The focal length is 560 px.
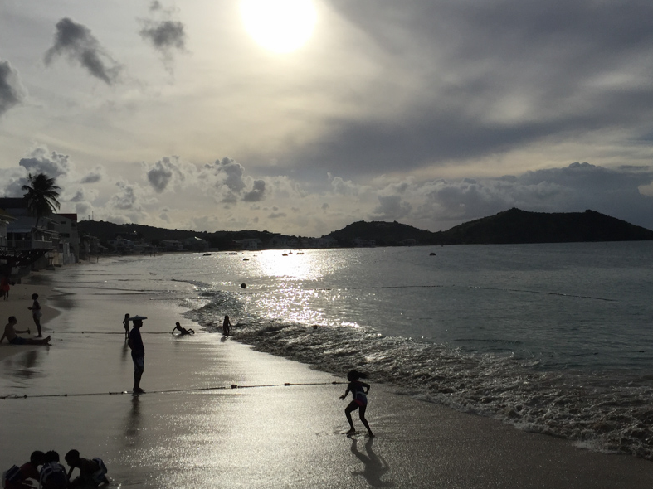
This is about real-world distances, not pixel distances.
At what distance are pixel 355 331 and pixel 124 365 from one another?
12055mm

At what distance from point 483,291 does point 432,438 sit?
42719 millimetres

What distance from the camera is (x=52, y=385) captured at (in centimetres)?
1409

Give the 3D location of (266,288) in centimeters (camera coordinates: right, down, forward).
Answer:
(-657, 491, 6265)

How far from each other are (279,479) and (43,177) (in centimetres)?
8559

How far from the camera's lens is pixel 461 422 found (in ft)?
37.7

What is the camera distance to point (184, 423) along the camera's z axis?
1099cm

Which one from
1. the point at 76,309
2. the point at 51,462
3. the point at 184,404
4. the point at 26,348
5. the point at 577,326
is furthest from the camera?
the point at 76,309

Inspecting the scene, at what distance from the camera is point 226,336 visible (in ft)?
84.5

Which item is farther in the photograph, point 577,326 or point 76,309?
point 76,309

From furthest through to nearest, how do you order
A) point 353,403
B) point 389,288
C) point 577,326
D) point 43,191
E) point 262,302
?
point 43,191, point 389,288, point 262,302, point 577,326, point 353,403

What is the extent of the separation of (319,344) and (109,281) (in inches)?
1813

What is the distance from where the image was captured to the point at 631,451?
9.57 m

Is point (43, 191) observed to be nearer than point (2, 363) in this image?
No

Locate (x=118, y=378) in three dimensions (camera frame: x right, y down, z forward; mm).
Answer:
(-5613, 3644, 15370)

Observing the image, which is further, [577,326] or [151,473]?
[577,326]

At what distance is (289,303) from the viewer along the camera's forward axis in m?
43.8

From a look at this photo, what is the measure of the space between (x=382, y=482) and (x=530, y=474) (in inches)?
92.4

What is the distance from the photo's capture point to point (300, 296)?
51.0 m

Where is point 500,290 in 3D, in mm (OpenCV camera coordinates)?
(16342, 4342, 51541)

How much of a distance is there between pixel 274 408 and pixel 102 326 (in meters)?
17.3

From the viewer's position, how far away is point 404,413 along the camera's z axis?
1224 cm

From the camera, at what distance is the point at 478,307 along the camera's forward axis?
3807 cm
